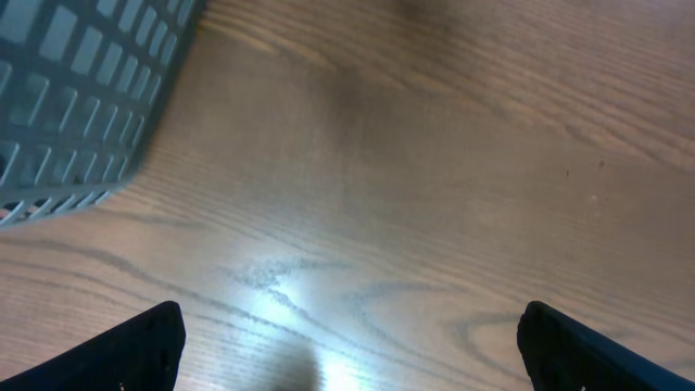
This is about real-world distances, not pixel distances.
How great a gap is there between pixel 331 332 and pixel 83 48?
30.1cm

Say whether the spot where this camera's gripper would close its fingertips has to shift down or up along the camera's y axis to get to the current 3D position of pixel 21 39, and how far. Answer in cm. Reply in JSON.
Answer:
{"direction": "up", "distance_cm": 10.1}

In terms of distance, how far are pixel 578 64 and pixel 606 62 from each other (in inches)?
1.23

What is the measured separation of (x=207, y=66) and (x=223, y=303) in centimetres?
23.2

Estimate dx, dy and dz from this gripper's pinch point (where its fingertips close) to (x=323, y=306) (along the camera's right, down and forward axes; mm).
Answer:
(-26, 77, 257)

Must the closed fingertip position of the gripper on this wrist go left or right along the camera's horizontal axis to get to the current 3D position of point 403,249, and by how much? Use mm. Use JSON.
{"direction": "right", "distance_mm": 55}

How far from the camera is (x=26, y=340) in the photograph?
1.106 ft

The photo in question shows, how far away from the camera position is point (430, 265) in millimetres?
358

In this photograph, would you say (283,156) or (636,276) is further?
(636,276)

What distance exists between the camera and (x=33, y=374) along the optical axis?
5.8 cm

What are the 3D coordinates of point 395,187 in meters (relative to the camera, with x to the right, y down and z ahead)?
(0.046, -0.009, 0.354)

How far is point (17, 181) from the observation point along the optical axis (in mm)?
184

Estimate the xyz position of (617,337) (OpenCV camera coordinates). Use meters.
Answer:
(0.285, 0.150, 0.371)

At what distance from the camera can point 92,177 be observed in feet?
0.840

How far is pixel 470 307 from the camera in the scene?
36.1 centimetres

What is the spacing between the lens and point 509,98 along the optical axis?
35.9 centimetres

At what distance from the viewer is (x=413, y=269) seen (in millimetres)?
357

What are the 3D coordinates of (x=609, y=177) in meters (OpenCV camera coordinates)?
(0.273, -0.020, 0.367)

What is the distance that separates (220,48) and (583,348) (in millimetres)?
366

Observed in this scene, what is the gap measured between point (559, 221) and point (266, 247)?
0.302 meters

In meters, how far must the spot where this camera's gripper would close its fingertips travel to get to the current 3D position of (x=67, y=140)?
0.214

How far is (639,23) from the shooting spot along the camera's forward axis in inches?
14.42

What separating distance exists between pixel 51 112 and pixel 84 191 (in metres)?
0.085
